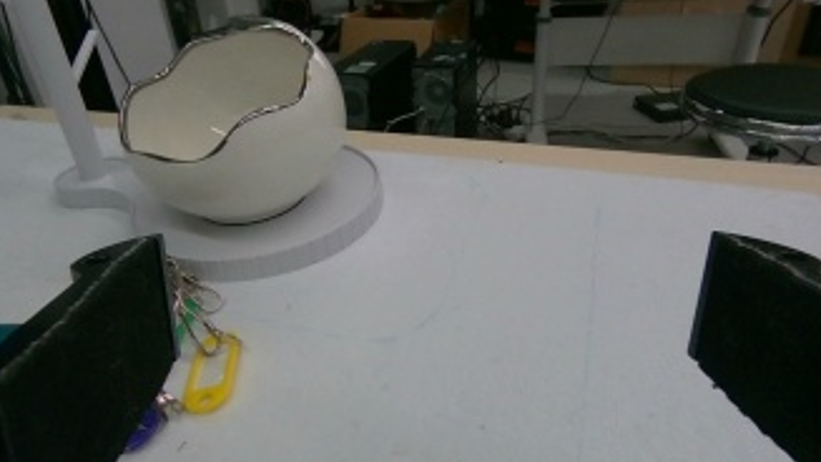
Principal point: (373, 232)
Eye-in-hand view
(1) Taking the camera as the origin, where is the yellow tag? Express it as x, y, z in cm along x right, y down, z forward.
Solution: (-7.2, 7.2, 23.6)
